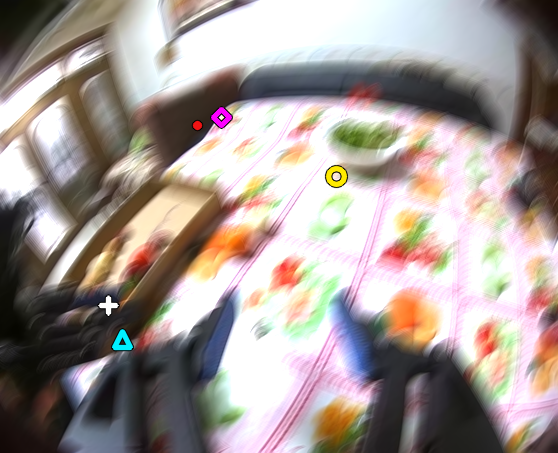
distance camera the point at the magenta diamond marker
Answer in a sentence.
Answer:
From the viewpoint of this photo, the point at the magenta diamond marker is 21.3 in away.
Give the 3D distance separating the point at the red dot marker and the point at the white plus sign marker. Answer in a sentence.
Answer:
The vector from the point at the red dot marker to the point at the white plus sign marker has a length of 61.0 in.
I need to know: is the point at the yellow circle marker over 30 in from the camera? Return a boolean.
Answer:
false
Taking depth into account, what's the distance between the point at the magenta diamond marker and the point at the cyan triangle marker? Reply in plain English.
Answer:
Straight-line distance, the point at the magenta diamond marker to the point at the cyan triangle marker: 23.6 in.
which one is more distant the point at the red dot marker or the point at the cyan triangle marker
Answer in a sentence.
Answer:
Looking at the point at the red dot marker and the point at the cyan triangle marker, the one further back is the point at the red dot marker.
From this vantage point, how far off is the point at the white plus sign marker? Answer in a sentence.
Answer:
The distance from the camera to the point at the white plus sign marker is 6.1 in.
